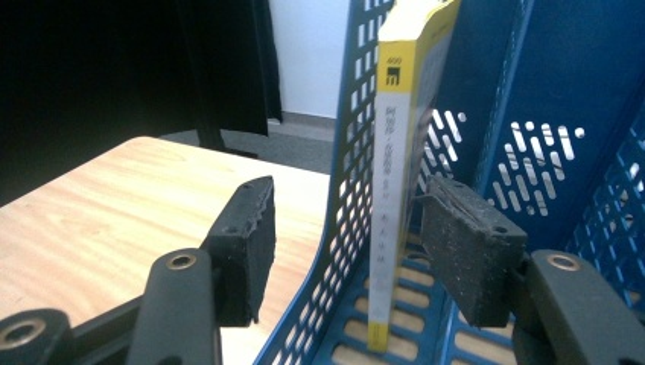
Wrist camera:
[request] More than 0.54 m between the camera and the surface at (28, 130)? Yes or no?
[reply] Yes.
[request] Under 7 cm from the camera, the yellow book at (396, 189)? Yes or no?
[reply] No.
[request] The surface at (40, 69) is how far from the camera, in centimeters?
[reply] 107.2
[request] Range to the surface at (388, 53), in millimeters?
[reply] 124
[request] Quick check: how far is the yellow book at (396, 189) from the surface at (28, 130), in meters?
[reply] 1.372
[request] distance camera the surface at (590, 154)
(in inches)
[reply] 9.7
